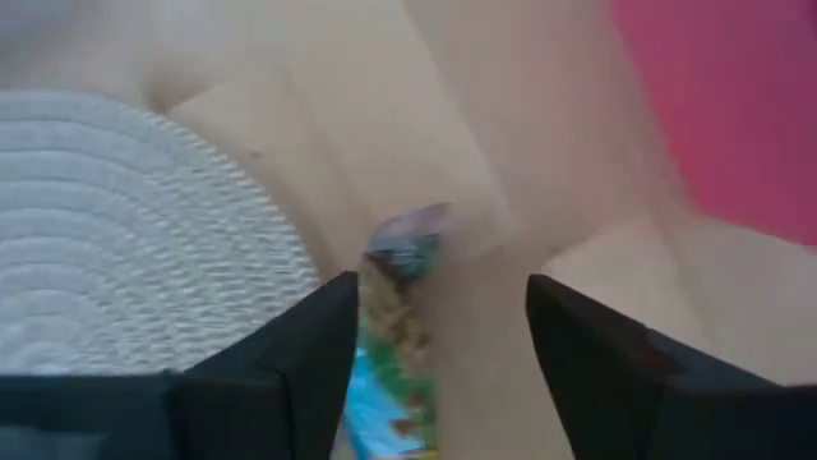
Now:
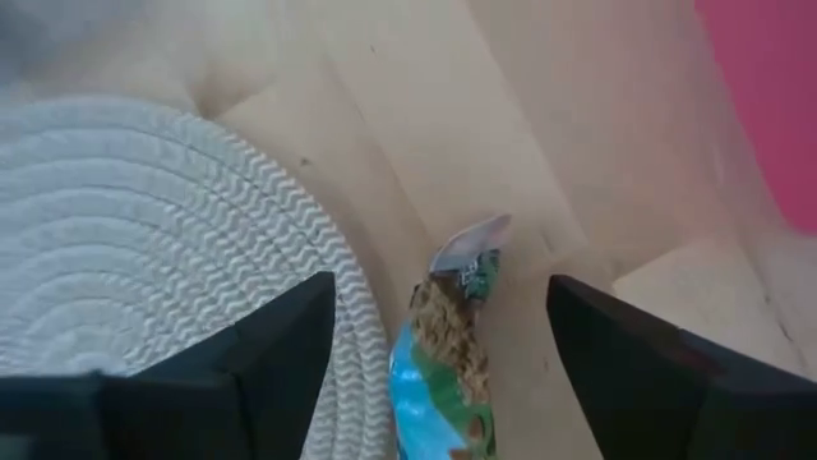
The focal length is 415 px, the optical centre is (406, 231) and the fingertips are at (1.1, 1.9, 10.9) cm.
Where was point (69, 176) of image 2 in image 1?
[16, 169]
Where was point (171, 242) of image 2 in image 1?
[124, 232]
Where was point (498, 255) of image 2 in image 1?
[438, 240]
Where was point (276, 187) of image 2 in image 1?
[226, 178]
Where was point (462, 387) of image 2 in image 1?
[400, 362]
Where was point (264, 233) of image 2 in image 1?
[216, 222]
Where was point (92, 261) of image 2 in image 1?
[43, 252]
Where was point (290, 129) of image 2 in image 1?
[239, 123]
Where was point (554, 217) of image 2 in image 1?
[491, 207]
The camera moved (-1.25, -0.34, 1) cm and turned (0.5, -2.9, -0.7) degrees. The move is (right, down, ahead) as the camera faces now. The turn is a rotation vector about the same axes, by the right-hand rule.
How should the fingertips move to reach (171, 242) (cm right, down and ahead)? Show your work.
In image 1: (124, 232)
Lens distortion: small, but the shift is too small to rely on once the turn is undone
Depth by eye ≈ 14.5 cm
Right of the camera = (x − centre x) × depth / focal length = (171 − 406) × 14.5 / 415 = -8.2 cm
Down from the camera = (y − centre y) × depth / focal length = (242 − 231) × 14.5 / 415 = 0.4 cm
Offset = (right, down, depth) − fingertips = (-8.2, 0.4, 14.5) − (1.1, 1.9, 10.9) = (-9.3, -1.5, 3.6) cm
Between the fingers? no
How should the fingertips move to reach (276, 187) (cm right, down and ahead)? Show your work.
In image 1: (226, 178)
Lens distortion: small
With the camera's turn undone = (226, 178) rotated by (-0.5, 2.9, 0.7) degrees = (251, 181)
Parallax in x = 251 − 276 = -25 px
Pixels from centre = 251 − 406 = -155 px
Depth = (focal length × move right − pixels from centre × move ahead) / parallax = (415 × (-1.25) − (-155) × 1) / (-25) = (-518.75 − (-155)) / (-25) = -363.75 / (-25) = 14.6 cm
Right of the camera = (x − centre x) × depth / focal length = (276 − 406) × 14.6 / 415 = -4.6 cm
Down from the camera = (y − centre y) × depth / focal length = (187 − 231) × 14.6 / 415 = -1.5 cm
Offset = (right, down, depth) − fingertips = (-4.6, -1.5, 14.6) − (1.1, 1.9, 10.9) = (-5.7, -3.4, 3.7) cm
Between the fingers? no
